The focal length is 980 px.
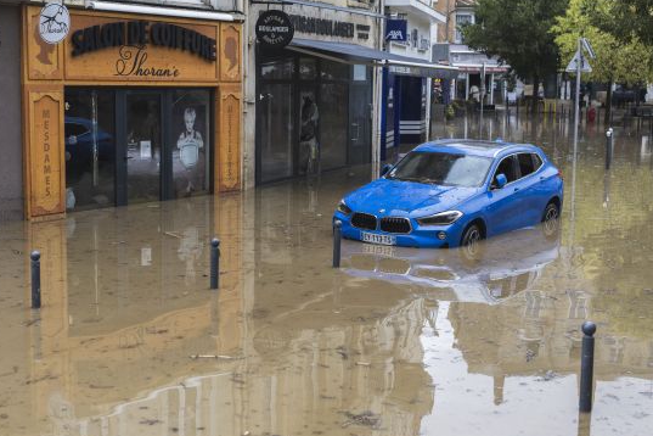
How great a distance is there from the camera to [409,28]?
3401cm

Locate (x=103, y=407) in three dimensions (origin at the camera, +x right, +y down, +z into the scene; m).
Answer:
(-1.71, 1.45, 7.52)

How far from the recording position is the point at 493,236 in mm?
15056

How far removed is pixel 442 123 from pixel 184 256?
35775 mm

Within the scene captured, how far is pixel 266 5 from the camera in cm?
2075

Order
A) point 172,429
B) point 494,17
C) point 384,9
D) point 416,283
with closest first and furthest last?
point 172,429 < point 416,283 < point 384,9 < point 494,17

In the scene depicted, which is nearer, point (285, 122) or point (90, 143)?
point (90, 143)

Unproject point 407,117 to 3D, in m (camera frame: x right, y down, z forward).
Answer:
(2.98, -3.67, 35.66)

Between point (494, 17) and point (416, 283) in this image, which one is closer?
point (416, 283)

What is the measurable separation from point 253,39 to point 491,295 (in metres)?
10.6

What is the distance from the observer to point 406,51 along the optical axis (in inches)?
1331

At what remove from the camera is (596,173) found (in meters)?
25.1

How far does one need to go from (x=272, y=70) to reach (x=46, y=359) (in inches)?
538

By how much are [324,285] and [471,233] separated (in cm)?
334

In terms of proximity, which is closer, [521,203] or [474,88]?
[521,203]

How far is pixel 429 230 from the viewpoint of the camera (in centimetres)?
1380

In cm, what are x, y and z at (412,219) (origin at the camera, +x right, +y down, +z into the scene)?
(122, 3, 1384)

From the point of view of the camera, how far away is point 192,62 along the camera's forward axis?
61.9 feet

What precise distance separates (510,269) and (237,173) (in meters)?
8.70

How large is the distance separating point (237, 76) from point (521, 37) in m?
35.0

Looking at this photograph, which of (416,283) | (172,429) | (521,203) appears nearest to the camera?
(172,429)

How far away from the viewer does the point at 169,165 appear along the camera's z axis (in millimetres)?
18885

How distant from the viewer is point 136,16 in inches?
689
